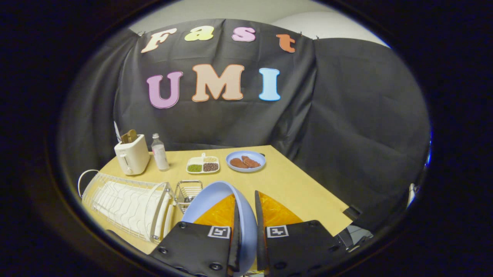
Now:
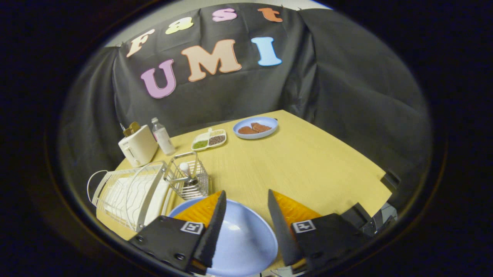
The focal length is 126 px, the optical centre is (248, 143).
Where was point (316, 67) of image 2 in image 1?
[309, 107]
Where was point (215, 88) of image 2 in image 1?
[214, 113]
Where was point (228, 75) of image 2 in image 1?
[229, 102]
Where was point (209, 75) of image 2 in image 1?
[212, 99]
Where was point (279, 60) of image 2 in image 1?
[278, 97]
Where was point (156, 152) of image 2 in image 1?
[148, 163]
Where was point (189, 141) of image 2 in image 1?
[182, 161]
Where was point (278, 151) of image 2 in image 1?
[262, 186]
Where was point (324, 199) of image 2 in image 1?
hidden
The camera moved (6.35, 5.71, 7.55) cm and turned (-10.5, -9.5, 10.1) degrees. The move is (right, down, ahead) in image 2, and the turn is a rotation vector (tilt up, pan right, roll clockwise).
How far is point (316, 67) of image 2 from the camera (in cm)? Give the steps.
In image 1: (309, 107)
Lens distortion: too large to triangulate
Depth by eye ≈ 68.6 cm
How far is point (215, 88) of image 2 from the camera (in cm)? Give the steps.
In image 1: (214, 113)
Lens distortion: too large to triangulate
Depth by eye ≈ 72.4 cm
